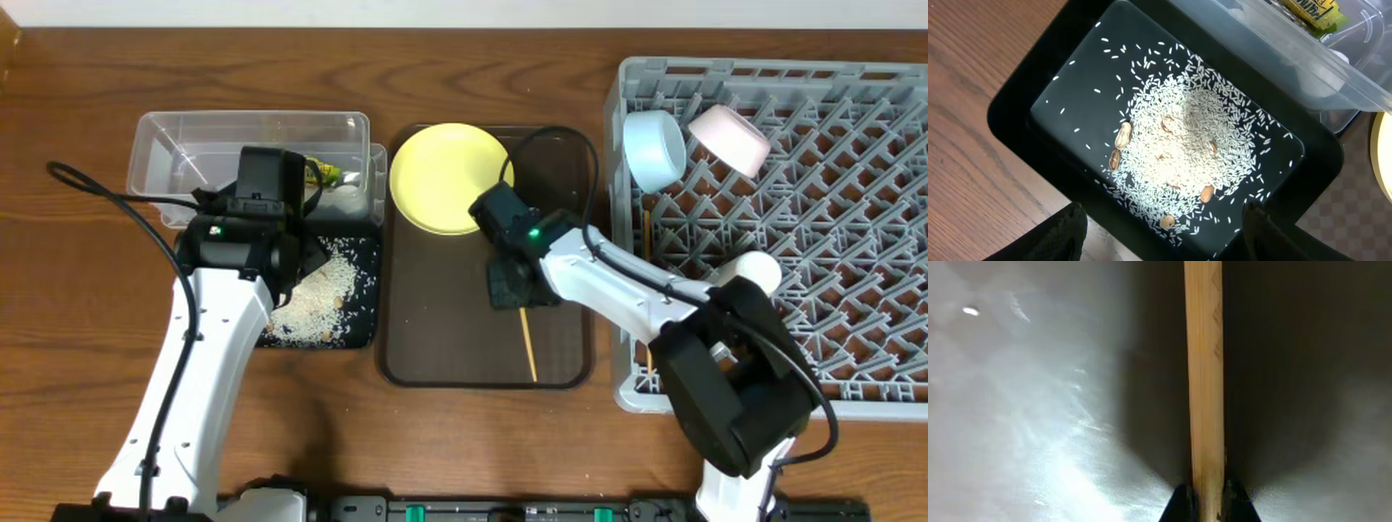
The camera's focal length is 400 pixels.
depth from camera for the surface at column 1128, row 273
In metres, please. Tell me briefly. Close to 0.084 meters.
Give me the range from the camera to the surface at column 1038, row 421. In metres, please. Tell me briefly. The surface at column 1038, row 421 sits about 0.100 meters away.
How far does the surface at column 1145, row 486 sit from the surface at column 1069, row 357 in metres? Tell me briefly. That's roughly 0.037 meters.
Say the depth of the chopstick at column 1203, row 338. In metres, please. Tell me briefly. Maybe 0.084 meters.
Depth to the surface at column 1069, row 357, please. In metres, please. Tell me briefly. Estimated at 0.093 meters.
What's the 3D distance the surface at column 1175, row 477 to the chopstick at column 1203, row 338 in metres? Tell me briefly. About 0.036 meters, straight-line.
